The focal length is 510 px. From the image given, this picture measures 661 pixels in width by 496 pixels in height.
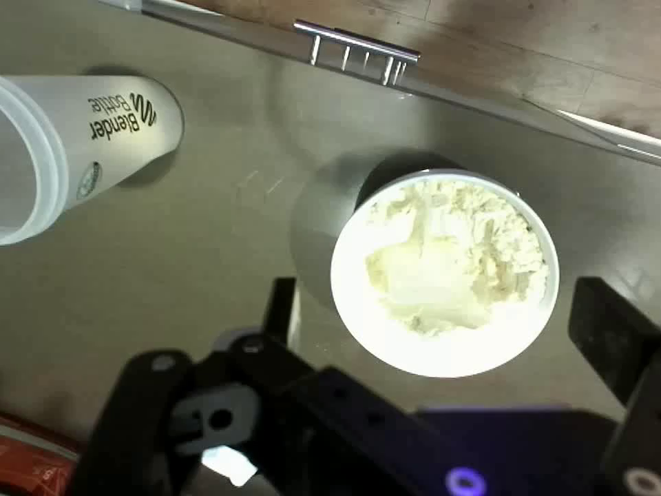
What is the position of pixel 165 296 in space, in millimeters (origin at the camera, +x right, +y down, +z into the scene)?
(-160, 47, 495)

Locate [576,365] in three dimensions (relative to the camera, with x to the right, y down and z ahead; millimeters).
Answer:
(221, 106, 448)

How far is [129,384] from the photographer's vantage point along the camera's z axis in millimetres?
102

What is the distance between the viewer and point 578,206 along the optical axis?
397 mm

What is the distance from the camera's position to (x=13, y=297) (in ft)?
1.730

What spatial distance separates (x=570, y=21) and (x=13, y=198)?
1.199 metres

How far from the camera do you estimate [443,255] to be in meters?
0.365

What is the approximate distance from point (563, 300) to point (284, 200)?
25.5 cm

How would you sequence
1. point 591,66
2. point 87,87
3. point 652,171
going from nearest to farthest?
point 87,87 → point 652,171 → point 591,66

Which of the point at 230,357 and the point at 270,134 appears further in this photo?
the point at 270,134

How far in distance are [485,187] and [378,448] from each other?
0.291 meters

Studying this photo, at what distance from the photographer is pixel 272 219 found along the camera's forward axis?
0.447 metres

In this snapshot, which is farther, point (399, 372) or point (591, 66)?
point (591, 66)

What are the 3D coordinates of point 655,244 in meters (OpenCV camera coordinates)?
(0.260, -0.003, 0.397)

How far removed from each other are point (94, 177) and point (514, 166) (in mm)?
301

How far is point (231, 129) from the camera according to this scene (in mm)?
425

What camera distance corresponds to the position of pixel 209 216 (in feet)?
1.499

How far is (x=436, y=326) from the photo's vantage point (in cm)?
37.9

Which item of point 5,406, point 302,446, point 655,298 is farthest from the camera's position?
point 5,406

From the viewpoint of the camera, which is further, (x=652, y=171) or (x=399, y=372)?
(x=399, y=372)

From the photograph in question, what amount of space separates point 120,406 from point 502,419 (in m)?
0.071

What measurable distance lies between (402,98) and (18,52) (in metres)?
0.326

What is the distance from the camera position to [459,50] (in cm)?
119.5
